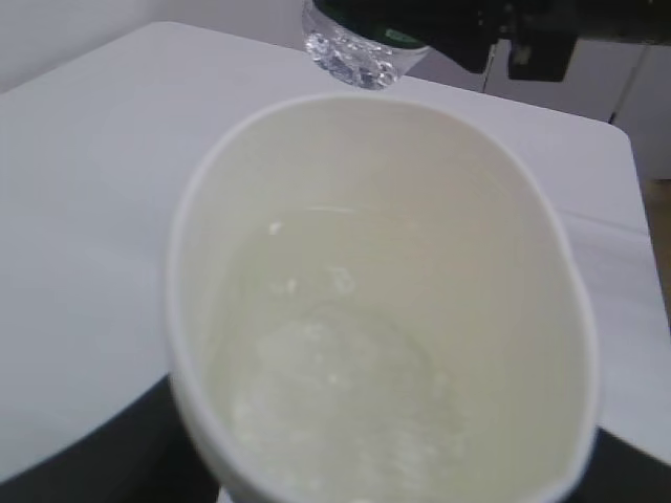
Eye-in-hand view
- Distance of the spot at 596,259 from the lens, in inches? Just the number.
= 15.5
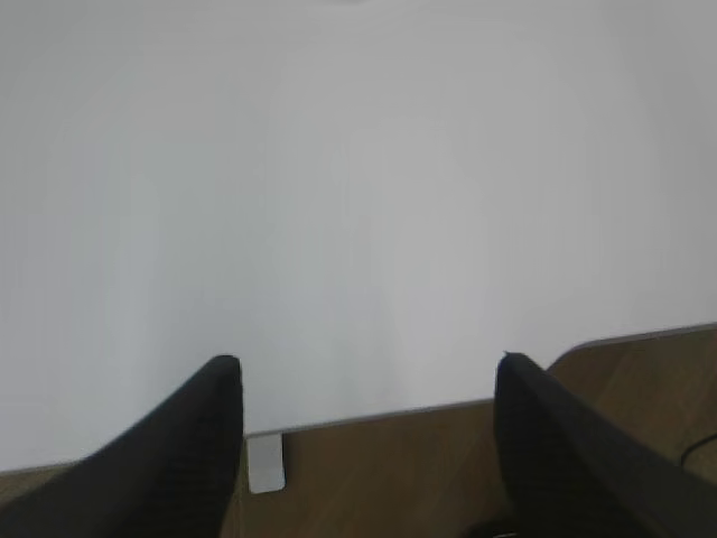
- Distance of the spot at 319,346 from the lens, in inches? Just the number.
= 13.5
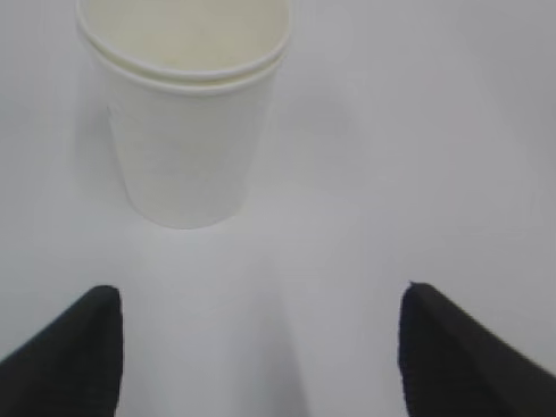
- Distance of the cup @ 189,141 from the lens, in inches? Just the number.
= 7.1
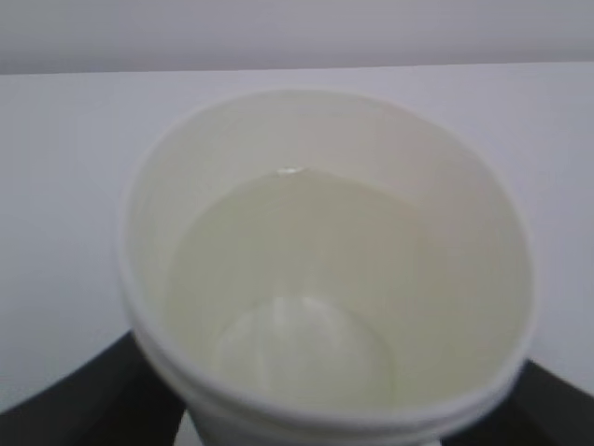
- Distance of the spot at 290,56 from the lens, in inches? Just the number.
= 12.5
